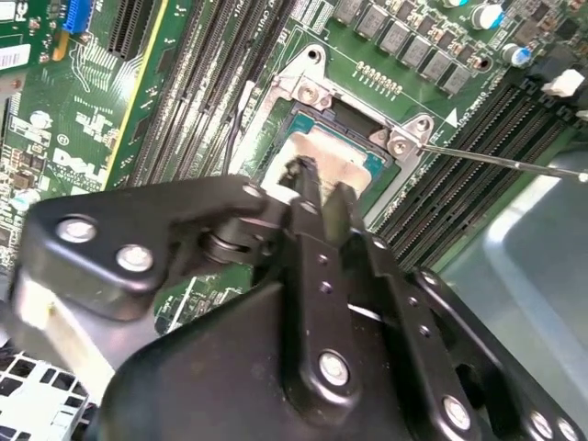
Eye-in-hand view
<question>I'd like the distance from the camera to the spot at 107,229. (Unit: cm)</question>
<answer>7.0 centimetres.</answer>
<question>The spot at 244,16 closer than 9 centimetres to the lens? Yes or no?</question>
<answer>No.</answer>
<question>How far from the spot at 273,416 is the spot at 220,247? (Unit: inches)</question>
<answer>2.2 inches.</answer>
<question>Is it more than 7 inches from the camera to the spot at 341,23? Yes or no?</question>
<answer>No.</answer>
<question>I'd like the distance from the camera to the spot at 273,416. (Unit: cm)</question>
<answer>5.6 centimetres.</answer>
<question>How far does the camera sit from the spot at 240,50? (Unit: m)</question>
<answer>0.146 metres.</answer>
